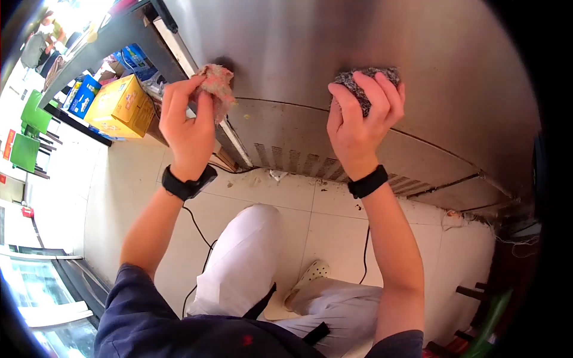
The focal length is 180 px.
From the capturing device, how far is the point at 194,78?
19.1cm

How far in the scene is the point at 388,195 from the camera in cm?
23.4

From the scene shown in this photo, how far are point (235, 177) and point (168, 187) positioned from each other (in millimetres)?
561

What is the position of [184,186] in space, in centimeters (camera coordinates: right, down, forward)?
(-11.8, 1.4, 24.6)

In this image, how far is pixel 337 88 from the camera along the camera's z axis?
0.579 feet

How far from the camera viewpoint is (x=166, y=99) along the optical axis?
0.186 m

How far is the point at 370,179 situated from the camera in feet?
0.803

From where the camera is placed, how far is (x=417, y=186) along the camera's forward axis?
45.7cm

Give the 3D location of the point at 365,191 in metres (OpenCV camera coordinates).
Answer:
(0.148, 0.021, 0.248)

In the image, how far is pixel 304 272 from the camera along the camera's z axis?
67.1 centimetres

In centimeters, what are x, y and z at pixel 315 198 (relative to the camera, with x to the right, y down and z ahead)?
(20.1, 8.5, 74.0)

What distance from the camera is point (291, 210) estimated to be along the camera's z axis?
2.458 feet

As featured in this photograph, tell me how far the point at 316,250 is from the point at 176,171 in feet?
2.095

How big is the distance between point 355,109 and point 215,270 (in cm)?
43.5

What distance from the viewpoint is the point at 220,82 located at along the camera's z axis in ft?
0.670
